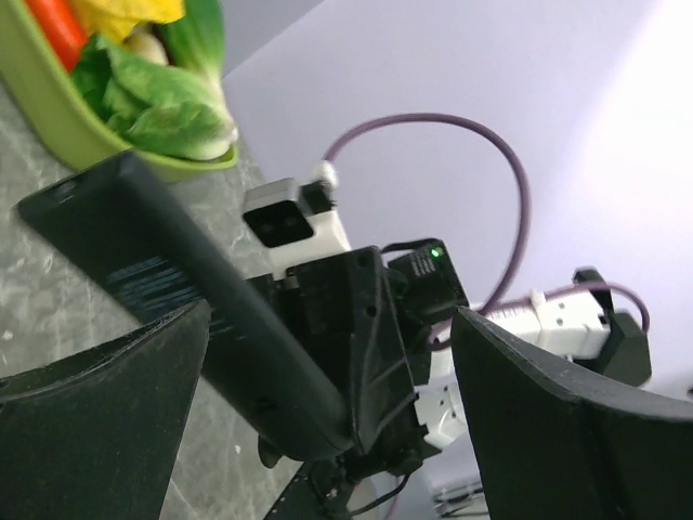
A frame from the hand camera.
The approach depth from the fingertips to the green tray near (63, 121) is about two hundred sixty-one millimetres.
To reach the green tray near (63, 121), the hand has to go left.
